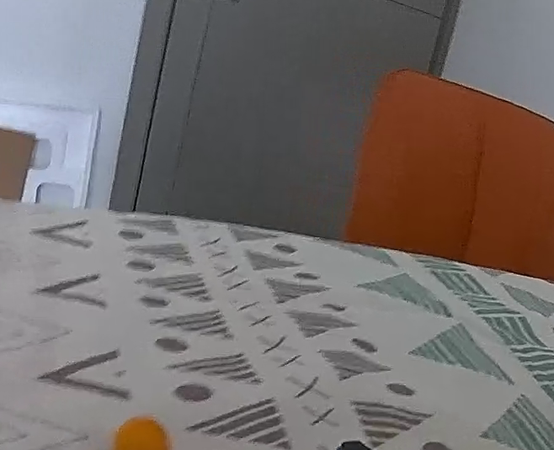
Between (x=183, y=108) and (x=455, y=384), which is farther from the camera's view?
(x=183, y=108)

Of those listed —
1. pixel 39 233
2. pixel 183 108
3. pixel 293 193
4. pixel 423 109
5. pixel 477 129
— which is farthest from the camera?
pixel 293 193

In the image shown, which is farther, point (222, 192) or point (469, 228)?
point (222, 192)

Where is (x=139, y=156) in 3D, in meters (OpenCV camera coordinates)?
(-0.375, -0.194, 1.698)

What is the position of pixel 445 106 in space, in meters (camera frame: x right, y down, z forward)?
(0.245, -0.172, 0.870)

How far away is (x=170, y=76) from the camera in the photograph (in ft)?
5.380

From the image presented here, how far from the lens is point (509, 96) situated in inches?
61.33

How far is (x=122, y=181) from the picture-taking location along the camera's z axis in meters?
1.711

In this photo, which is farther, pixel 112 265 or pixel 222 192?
pixel 222 192

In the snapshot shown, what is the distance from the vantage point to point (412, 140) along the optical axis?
0.816 meters

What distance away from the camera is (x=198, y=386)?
0.997ft

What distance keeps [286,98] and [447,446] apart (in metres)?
1.511

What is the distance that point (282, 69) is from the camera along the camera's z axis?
172.1cm

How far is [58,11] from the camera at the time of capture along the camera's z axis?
1.498 m

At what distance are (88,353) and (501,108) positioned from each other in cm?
81.5

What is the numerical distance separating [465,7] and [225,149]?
851 mm

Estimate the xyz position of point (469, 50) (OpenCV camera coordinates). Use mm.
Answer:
(577, -518, 1739)

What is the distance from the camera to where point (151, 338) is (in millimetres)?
336

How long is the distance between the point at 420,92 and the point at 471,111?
0.109 m

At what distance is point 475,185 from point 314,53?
94.4 cm

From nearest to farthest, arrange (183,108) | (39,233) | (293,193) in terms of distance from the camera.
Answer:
(39,233), (183,108), (293,193)

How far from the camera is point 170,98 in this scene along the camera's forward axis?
5.458 ft

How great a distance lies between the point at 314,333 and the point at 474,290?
0.742ft
